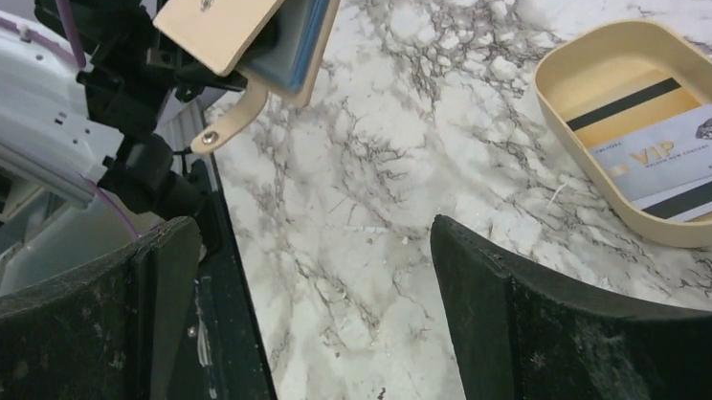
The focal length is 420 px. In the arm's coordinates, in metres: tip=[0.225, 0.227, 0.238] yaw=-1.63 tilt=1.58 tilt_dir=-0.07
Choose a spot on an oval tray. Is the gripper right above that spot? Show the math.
Oval tray: at (553, 84)
Where the gripper would land: (478, 375)
Gap right in the image ≈ 0.130 m
Gap up in the image ≈ 0.222 m
Image right, in the arm's axes = (cos(yaw), sin(yaw)) = (cos(-1.63), sin(-1.63)) = (-0.059, -0.998)
Image up, in the arm's axes = (-sin(yaw), cos(yaw)) = (0.998, -0.059)
Move = gap right * image right + gap up * image up = 0.130 * (-0.059, -0.998) + 0.222 * (0.998, -0.059) = (0.214, -0.143) m
Target = tip + move = (0.225, 0.227) + (0.214, -0.143) = (0.439, 0.084) m
Length of the move = sqrt(0.214^2 + (-0.143)^2) = 0.257 m
Lined up (within 0.02 m)? 0.257 >= 0.02, so no
